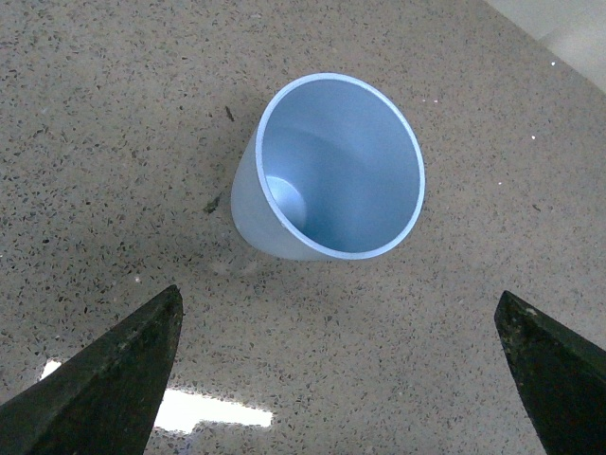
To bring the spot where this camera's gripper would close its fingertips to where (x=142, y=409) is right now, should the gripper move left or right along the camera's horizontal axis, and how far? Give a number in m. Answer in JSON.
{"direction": "left", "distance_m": 0.045}

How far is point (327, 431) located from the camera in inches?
9.38

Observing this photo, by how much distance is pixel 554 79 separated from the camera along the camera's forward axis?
16.32 inches

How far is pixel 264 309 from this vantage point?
23.7 cm

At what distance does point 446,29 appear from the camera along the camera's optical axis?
0.355 metres

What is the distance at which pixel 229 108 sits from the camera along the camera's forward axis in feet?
0.824

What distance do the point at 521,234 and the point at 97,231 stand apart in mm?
342

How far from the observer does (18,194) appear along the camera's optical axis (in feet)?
0.639

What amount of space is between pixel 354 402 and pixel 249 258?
0.388 feet

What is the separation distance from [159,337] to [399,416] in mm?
225

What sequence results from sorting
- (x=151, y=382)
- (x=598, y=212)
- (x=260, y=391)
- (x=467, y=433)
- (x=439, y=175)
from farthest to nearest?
(x=598, y=212) → (x=439, y=175) → (x=467, y=433) → (x=260, y=391) → (x=151, y=382)

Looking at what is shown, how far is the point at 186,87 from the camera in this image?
0.792 feet

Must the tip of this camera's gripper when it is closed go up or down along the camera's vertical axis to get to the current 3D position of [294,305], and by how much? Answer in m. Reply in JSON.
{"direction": "down", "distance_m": 0.029}

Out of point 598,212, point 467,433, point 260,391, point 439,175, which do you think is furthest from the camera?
point 598,212

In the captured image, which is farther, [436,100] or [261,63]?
[436,100]

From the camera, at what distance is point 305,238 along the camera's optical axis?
0.460ft

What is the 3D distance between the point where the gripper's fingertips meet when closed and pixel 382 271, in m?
0.181

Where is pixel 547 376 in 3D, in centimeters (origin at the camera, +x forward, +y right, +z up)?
(8.3, 5.4, -3.2)

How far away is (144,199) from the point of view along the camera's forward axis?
0.219m

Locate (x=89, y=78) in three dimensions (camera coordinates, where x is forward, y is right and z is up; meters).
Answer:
(0.219, -0.125, 0.091)

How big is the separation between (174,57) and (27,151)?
10.4cm

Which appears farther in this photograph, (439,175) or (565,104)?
(565,104)

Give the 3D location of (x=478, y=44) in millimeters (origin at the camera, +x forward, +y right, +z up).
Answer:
(371, 175, 187)

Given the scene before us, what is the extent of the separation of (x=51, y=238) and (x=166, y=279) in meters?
0.062

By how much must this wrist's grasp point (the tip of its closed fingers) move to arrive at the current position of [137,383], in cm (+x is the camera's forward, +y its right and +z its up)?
(-2.3, -4.5, -1.3)

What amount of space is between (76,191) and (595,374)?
0.230 metres

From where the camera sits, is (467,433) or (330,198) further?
(467,433)
